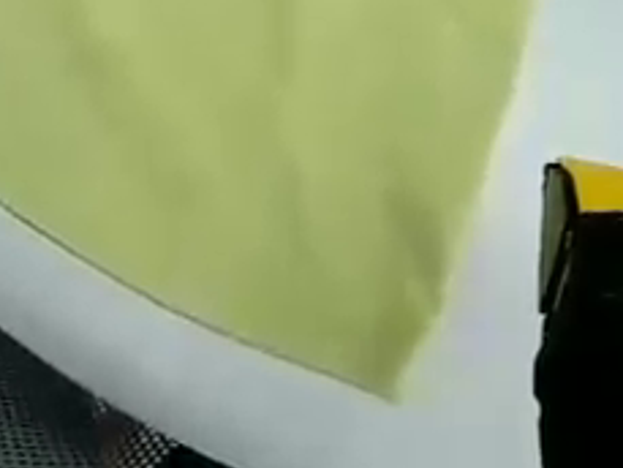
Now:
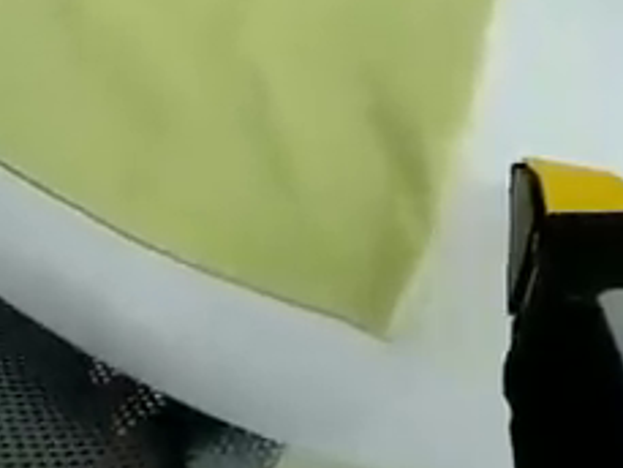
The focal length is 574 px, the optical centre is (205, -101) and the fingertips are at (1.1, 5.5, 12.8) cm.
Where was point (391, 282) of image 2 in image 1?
[399, 351]
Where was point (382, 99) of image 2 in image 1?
[401, 182]
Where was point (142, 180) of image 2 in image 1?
[165, 246]
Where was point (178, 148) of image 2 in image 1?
[201, 224]
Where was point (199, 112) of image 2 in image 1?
[224, 193]
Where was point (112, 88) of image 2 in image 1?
[139, 164]
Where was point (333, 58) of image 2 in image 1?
[357, 149]
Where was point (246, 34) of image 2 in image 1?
[274, 122]
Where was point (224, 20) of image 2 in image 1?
[253, 103]
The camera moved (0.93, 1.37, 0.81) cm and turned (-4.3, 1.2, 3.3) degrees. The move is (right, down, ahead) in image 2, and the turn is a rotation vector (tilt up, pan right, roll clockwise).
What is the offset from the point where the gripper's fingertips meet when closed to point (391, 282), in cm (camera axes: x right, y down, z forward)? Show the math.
In image 1: (399, 351)
Lens distortion: too large to triangulate
Depth: about 12.0 cm
Right of the camera: about 4.9 cm
Down from the camera: about 10.0 cm
From the fingertips = (right, down, depth) - fingertips = (4.9, 10.0, 12.0) - (1.1, 5.5, 12.8) = (3.8, 4.5, -0.8) cm
Between the fingers? no
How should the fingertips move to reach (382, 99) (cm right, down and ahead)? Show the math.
In image 1: (401, 182)
Lens distortion: too large to triangulate
Depth: about 15.2 cm
Right of the camera: about 5.1 cm
Down from the camera: about 5.7 cm
From the fingertips = (right, down, depth) - fingertips = (5.1, 5.7, 15.2) - (1.1, 5.5, 12.8) = (4.0, 0.2, 2.4) cm
Between the fingers? no
